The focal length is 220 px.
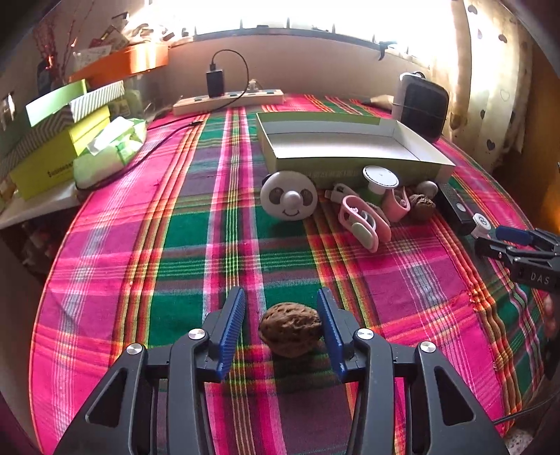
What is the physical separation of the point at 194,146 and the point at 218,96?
23.9cm

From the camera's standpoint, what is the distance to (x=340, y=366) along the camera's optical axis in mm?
67

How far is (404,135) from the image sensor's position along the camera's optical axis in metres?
0.29

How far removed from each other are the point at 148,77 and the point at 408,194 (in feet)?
2.10

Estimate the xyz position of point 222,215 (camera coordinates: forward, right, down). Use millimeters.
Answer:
(176, -50, -20)

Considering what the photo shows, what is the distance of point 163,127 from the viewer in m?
0.34

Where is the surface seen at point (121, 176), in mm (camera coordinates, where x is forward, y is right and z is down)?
(220, -214, -83)

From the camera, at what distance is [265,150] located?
21.8 centimetres

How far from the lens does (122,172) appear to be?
226 mm

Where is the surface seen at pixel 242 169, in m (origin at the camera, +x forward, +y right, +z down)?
(0.221, -0.043, -0.075)

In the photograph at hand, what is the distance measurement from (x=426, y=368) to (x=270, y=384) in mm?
77

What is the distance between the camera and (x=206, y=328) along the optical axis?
0.08m

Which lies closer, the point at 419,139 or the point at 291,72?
the point at 419,139

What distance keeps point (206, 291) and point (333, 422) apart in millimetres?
109

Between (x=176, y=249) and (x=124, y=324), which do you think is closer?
(x=124, y=324)

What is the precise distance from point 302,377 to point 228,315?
53 millimetres

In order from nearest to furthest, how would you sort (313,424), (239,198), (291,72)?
1. (313,424)
2. (239,198)
3. (291,72)

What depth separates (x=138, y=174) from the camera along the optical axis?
0.22 m

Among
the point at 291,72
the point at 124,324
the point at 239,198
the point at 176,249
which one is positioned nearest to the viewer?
the point at 124,324

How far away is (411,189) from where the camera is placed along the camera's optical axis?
0.21 m

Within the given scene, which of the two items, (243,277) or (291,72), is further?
(291,72)

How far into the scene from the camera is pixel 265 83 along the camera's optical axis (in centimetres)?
52.5

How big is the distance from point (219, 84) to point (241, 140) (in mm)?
250
